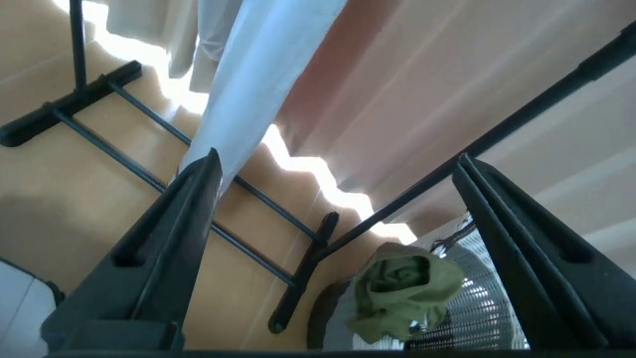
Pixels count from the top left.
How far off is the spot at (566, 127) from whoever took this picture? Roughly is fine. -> Around 28 inches.
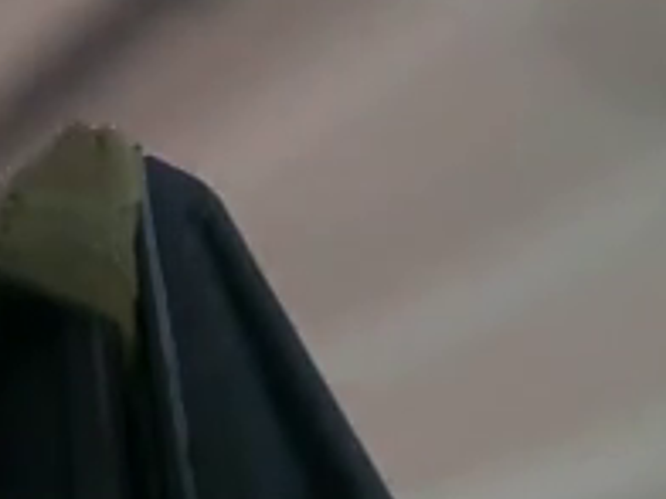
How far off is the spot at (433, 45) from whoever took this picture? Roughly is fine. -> Around 32 inches.
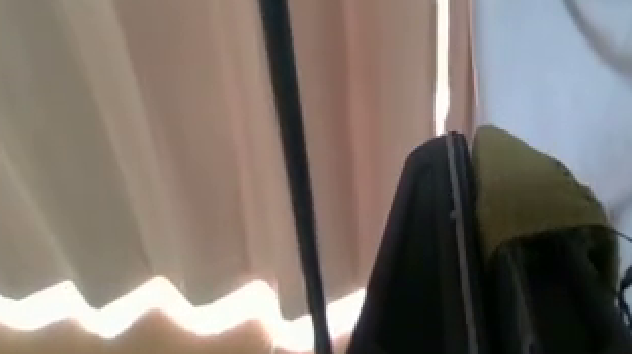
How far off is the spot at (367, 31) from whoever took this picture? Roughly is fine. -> Around 33 inches.
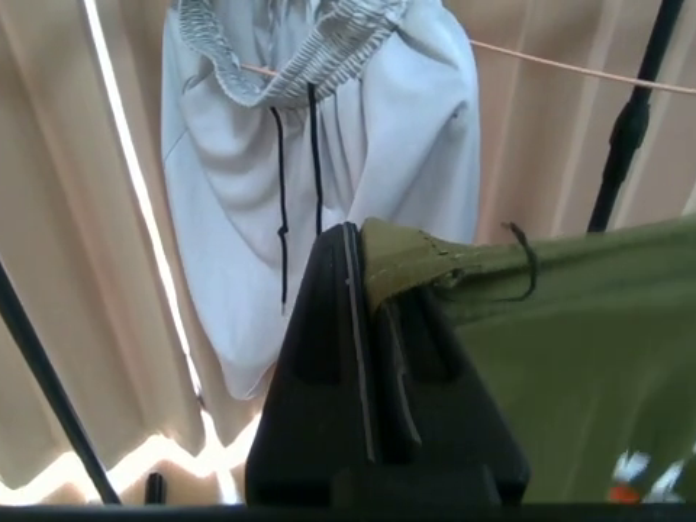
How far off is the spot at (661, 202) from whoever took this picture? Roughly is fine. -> Around 43 inches.
